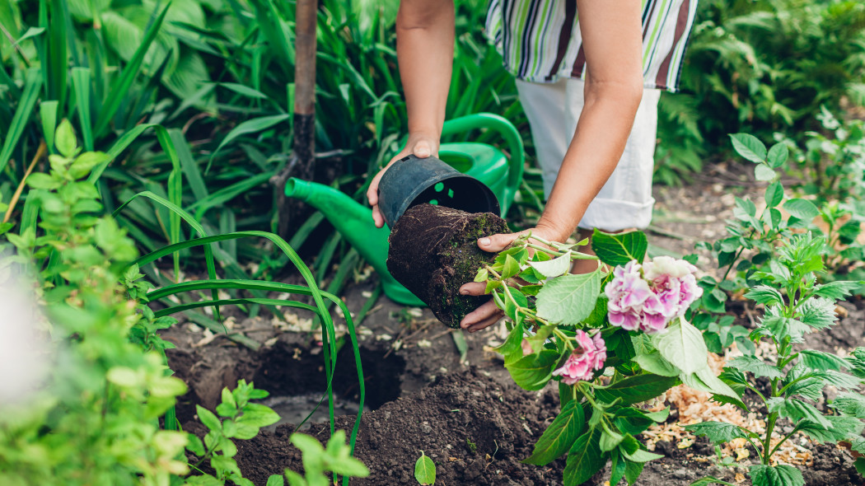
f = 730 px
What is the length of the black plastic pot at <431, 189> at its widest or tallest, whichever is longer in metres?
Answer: 0.16 meters.
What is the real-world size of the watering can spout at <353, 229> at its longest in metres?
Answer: 0.29 meters.
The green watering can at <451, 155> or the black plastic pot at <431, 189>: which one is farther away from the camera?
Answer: The green watering can.
